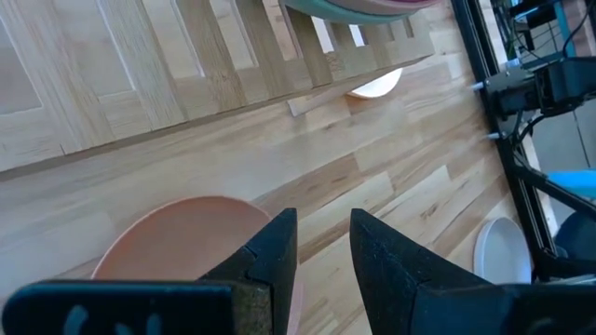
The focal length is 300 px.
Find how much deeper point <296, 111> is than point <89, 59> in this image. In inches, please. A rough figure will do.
Looks like 10 in.
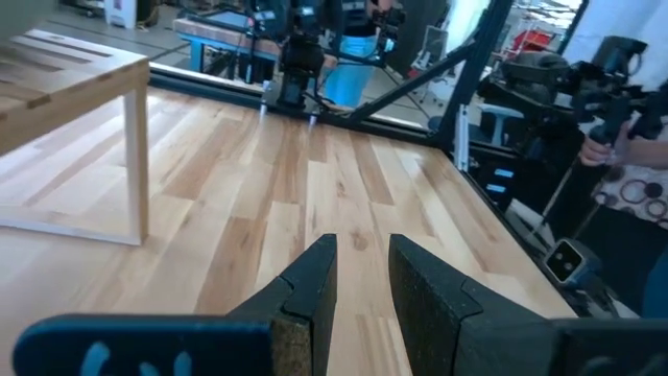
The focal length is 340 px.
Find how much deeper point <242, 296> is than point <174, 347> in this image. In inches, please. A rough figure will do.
Looks like 10 in.
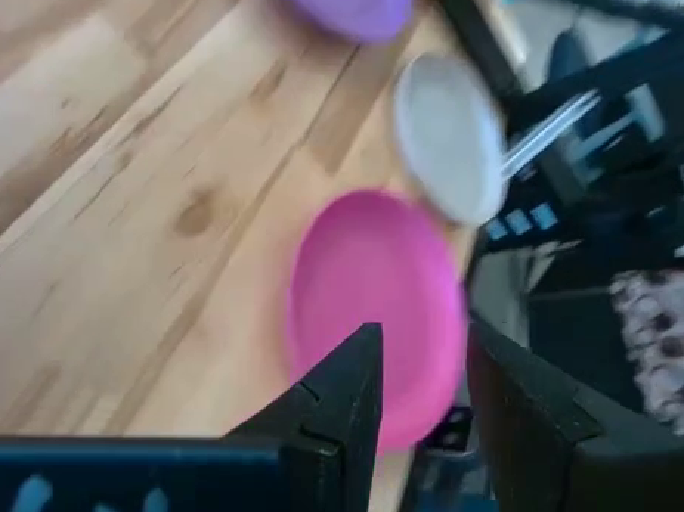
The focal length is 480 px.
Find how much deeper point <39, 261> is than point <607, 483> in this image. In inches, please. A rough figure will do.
Looks like 7 in.
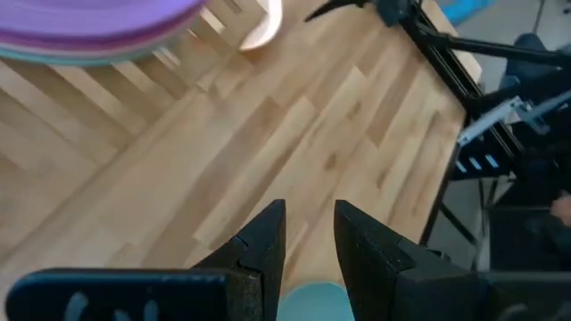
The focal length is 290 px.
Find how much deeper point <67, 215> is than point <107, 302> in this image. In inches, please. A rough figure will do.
Looks like 11 in.
